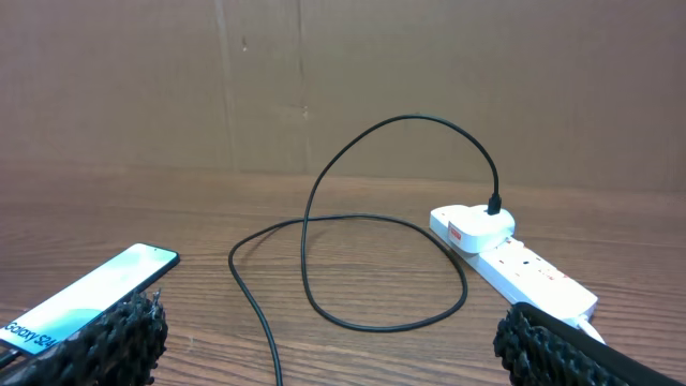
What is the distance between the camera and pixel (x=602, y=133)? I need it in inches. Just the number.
21.4
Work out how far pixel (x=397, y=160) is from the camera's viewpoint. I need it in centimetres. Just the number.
61.8
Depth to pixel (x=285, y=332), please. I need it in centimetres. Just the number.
32.1
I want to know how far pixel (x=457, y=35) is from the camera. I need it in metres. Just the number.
0.524
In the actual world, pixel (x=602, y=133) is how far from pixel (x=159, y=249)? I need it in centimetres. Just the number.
67.0
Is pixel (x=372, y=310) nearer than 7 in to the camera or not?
No
